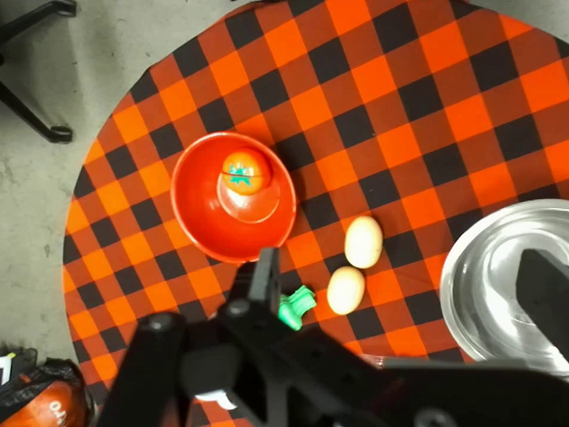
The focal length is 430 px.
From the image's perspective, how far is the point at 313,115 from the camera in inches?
20.50

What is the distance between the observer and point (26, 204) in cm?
164.0

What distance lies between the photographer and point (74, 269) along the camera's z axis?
717mm

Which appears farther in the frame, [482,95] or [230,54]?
[230,54]

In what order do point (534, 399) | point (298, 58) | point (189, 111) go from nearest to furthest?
point (534, 399)
point (298, 58)
point (189, 111)

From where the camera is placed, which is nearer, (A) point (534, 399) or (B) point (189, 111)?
(A) point (534, 399)

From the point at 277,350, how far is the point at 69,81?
1577mm

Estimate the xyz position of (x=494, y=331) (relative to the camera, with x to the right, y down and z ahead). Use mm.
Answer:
(238, 134, 476)

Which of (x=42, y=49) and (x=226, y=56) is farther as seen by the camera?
(x=42, y=49)

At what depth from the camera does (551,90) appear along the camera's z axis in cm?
42.8

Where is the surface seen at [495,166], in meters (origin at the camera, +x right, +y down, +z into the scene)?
(0.235, -0.052, 0.467)

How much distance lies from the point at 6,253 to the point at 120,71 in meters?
0.886

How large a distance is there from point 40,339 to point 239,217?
5.255 feet

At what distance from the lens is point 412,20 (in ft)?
1.493

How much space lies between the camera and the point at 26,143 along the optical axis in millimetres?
1567

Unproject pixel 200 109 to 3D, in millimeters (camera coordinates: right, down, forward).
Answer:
(-107, -134, 568)

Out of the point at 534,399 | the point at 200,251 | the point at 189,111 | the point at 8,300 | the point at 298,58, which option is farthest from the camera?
the point at 8,300

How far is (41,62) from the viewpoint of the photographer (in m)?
1.457

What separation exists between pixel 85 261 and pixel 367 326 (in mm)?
448

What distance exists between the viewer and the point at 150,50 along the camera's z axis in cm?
132.0

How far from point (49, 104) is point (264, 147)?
1.275 metres

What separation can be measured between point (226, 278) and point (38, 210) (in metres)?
1.284

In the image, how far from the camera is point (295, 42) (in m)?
0.504
